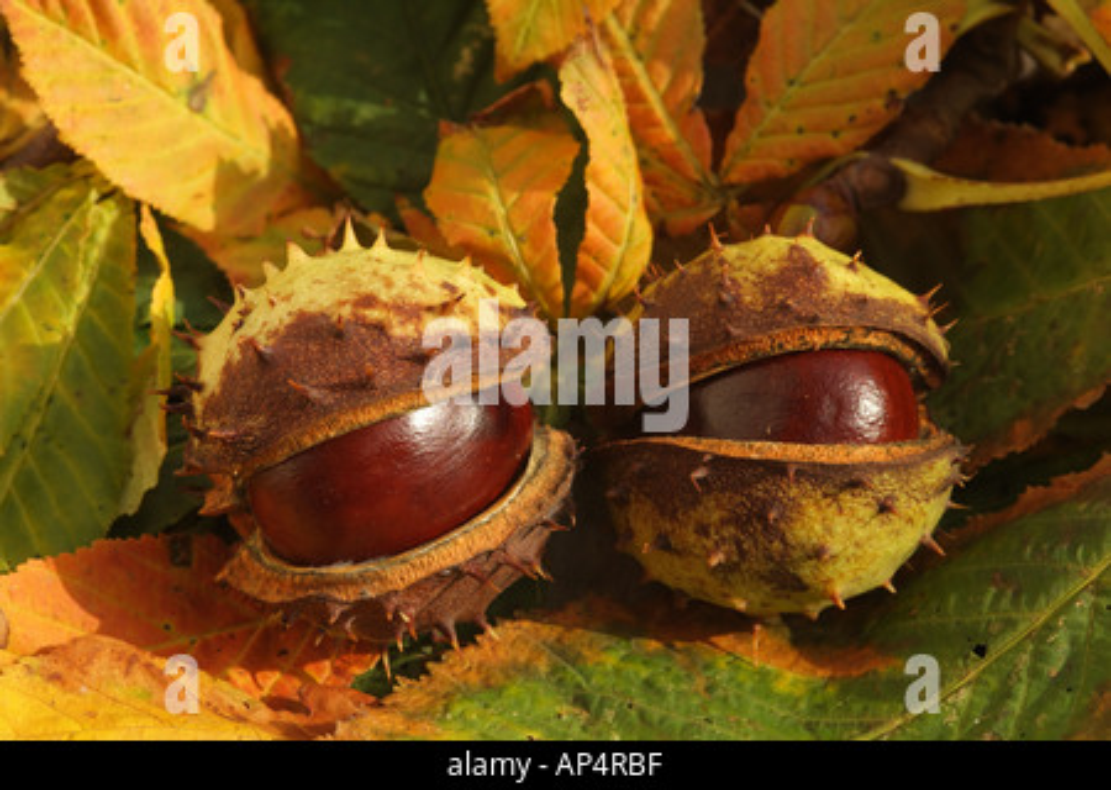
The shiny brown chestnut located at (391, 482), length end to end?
About 3.6 centimetres.

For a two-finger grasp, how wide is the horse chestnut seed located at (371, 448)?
About 5.0 centimetres.

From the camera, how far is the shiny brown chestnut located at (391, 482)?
About 20.2 centimetres.

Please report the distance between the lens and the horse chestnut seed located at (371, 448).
About 20.1 centimetres.

